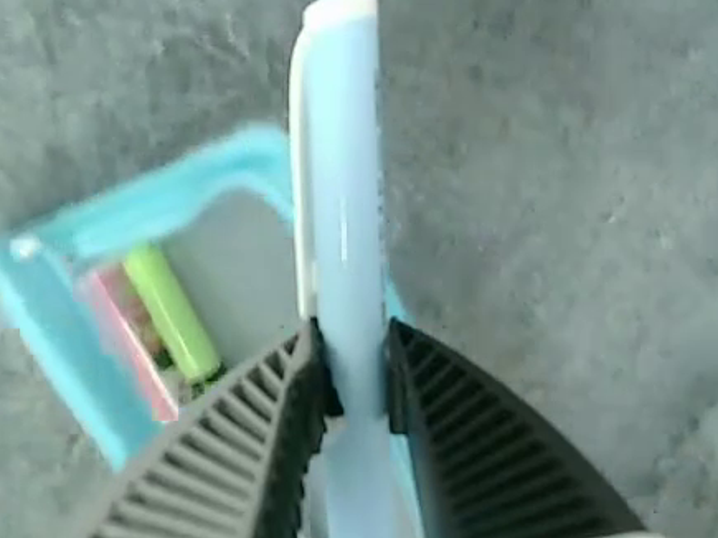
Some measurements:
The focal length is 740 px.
- depth to the pale blue pen at (340, 151): 4.7 inches
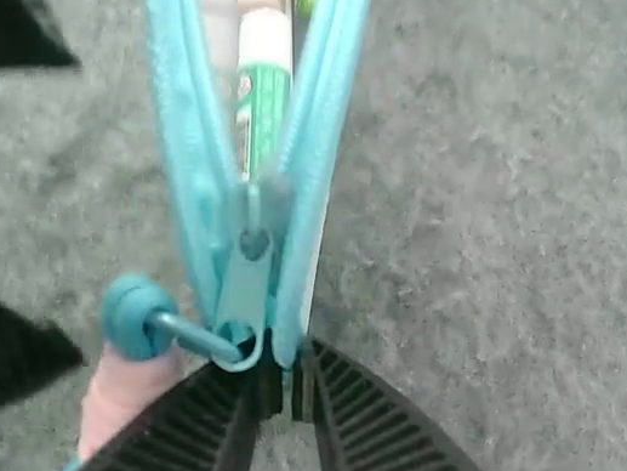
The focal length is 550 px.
- depth to the matching turquoise slider at (246, 279): 4.5 inches
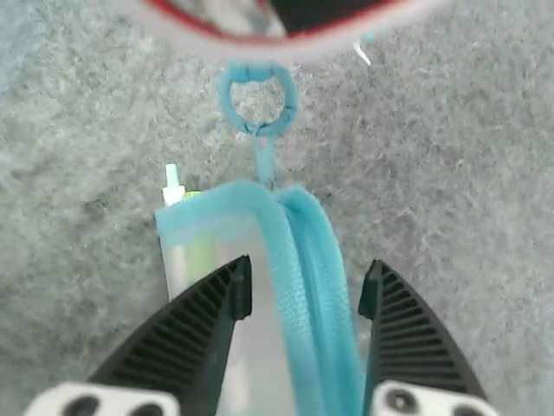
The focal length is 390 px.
- depth to the spot at (50, 22): 8.0 inches
